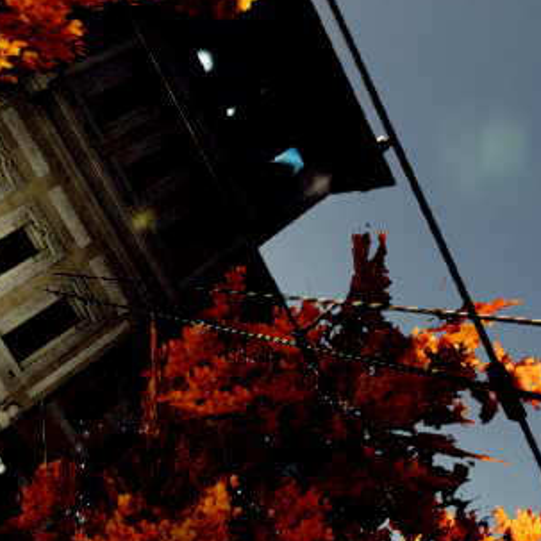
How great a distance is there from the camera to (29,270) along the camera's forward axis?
35.3 feet

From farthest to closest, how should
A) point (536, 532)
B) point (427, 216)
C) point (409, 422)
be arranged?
point (536, 532), point (409, 422), point (427, 216)

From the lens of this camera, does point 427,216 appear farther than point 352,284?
No

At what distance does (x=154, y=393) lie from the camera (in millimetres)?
8929

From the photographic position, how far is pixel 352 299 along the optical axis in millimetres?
11083

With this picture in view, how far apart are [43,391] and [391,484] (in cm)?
640

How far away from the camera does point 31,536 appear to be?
27.9 ft

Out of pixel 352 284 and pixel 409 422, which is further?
pixel 352 284

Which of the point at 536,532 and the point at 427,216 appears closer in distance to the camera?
the point at 427,216

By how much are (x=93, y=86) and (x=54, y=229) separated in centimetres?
313

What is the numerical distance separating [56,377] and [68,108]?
5259 mm

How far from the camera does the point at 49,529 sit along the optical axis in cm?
853

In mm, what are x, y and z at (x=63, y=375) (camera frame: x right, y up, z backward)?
(-4038, -1986, -11017)

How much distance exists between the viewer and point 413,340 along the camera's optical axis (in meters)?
8.95

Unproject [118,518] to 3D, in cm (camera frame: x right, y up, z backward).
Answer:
(-206, -325, -787)

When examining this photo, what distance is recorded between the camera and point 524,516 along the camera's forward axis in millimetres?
10839

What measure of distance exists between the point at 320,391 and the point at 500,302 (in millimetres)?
3914

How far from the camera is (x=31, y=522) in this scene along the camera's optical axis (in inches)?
339

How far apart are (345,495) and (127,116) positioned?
823 cm

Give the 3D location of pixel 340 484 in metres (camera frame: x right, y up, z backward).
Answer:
(0.96, -3.06, -8.92)

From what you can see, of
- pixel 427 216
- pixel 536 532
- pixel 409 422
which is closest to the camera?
pixel 427 216

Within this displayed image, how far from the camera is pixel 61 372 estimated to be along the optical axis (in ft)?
36.1

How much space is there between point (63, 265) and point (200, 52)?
5.84 meters
